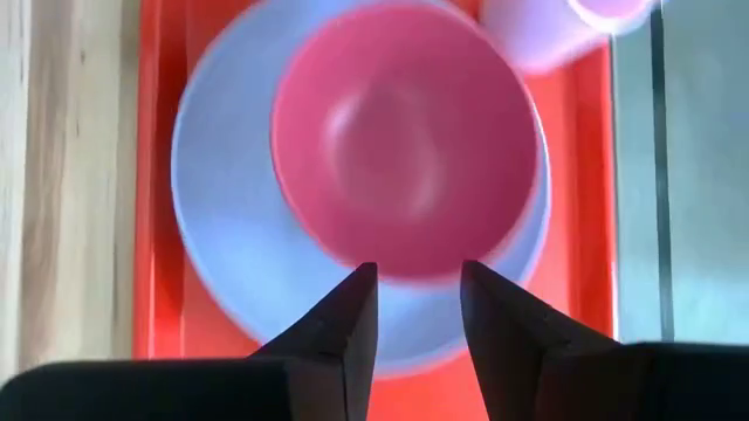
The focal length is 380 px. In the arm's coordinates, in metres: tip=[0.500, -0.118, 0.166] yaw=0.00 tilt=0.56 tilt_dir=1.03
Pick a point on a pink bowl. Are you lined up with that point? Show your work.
Pink bowl: at (404, 164)
Where the gripper would land: (325, 265)
Error right in the picture ~ 0.048 m
Error up in the picture ~ 0.067 m
Picture right, in the arm's axes = (cos(yaw), sin(yaw)) = (cos(0.00), sin(0.00)) = (1.000, 0.000)
Picture up, in the arm's axes = (-sin(yaw), cos(yaw)) = (0.000, 1.000)
Move = error right * picture right + error up * picture up = 0.048 * (1.000, 0.000) + 0.067 * (0.000, 1.000) = (0.048, 0.067) m
New position = tip + move = (0.500, -0.118) + (0.048, 0.067) = (0.548, -0.051) m
Distance to move = sqrt(0.048**2 + 0.067**2) = 0.082 m
Lined up (within 0.02 m)? 0.082 >= 0.02, so no
